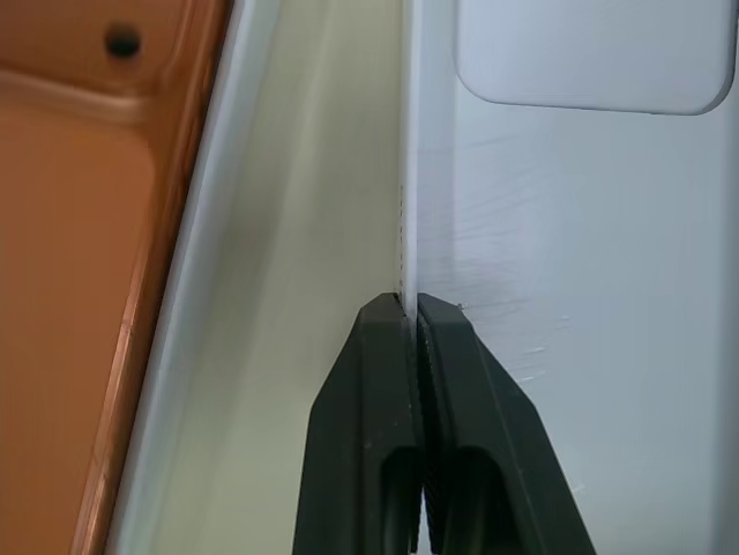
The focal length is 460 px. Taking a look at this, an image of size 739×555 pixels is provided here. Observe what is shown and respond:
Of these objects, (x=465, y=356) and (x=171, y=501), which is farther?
(x=171, y=501)

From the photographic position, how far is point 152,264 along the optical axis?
0.092 meters

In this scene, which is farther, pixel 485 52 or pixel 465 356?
pixel 485 52

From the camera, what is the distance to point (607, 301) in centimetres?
11.0

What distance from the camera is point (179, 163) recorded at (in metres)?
0.093

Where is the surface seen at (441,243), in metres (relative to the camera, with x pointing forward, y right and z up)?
(0.107, 0.018, 0.008)

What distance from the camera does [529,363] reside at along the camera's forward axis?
109 millimetres

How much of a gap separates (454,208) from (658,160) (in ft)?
0.176

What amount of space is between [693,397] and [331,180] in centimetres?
10.6

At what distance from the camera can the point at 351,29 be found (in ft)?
0.386

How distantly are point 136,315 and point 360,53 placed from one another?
3.31 inches

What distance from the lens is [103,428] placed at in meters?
0.090

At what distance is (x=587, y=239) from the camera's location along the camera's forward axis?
0.359 feet

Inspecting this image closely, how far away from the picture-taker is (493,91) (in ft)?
0.351

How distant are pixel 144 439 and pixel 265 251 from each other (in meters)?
0.050

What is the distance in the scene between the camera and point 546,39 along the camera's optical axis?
0.108 metres

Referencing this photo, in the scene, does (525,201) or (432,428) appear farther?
(525,201)

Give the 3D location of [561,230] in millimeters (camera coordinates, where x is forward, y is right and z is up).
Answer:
(109, 48, 11)

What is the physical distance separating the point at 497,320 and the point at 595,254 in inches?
1.14

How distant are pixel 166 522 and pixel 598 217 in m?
0.128

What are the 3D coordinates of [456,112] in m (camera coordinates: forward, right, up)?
(0.106, 0.022, 0.038)
